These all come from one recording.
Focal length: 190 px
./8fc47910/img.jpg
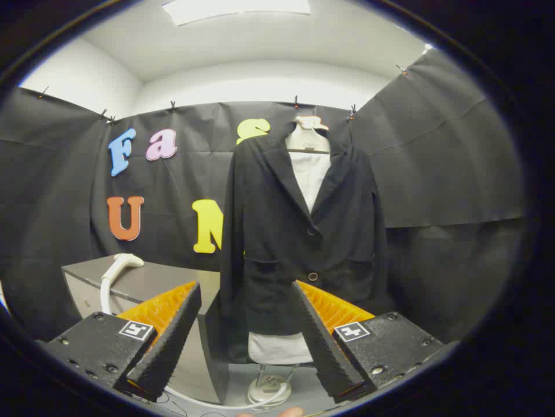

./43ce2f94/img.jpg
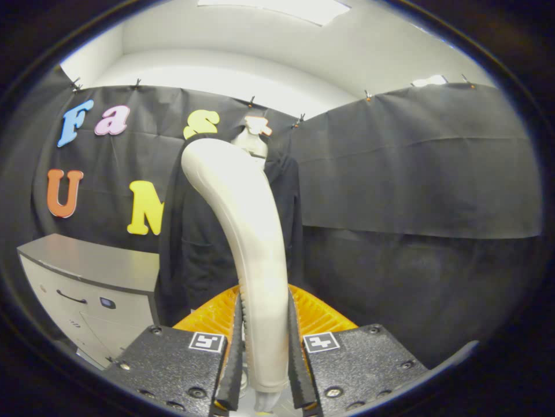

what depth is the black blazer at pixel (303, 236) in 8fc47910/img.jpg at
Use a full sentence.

The depth at the black blazer at pixel (303, 236) in 8fc47910/img.jpg is 0.464 m.

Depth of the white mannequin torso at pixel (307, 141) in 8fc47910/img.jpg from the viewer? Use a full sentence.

Looking through the camera, the white mannequin torso at pixel (307, 141) in 8fc47910/img.jpg is about 0.531 m away.

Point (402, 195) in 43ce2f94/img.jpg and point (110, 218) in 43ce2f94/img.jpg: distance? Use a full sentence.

The distance of point (402, 195) in 43ce2f94/img.jpg from point (110, 218) in 43ce2f94/img.jpg is about 0.929 m.

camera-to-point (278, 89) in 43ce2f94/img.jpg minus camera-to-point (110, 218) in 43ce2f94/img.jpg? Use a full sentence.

Point (278, 89) in 43ce2f94/img.jpg sits deeper in the scene than point (110, 218) in 43ce2f94/img.jpg, by 0.378 m.

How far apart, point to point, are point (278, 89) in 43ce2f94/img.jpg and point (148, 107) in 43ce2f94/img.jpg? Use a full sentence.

Going straight from point (278, 89) in 43ce2f94/img.jpg to point (148, 107) in 43ce2f94/img.jpg covers 0.701 m.

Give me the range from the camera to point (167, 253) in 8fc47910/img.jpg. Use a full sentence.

Seen from the camera, point (167, 253) in 8fc47910/img.jpg lies at a depth of 0.867 m.

